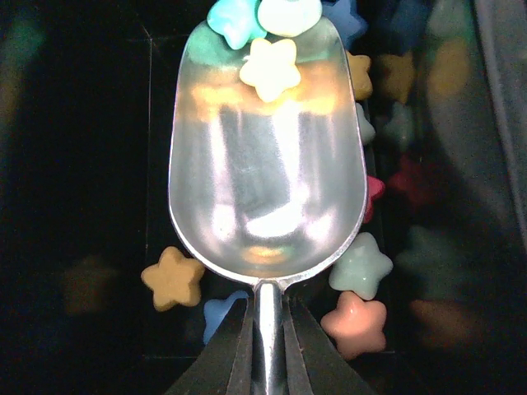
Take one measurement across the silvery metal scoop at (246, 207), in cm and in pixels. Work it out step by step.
Physical size ≈ 6.2 cm
Edge pixels: (170, 211), (365, 203)
Size in pixels = √((365 − 170)² + (211 − 203)²) = 195 px
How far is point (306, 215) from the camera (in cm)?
10.8
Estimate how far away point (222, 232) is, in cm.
10.9
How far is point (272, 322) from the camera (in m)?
0.078
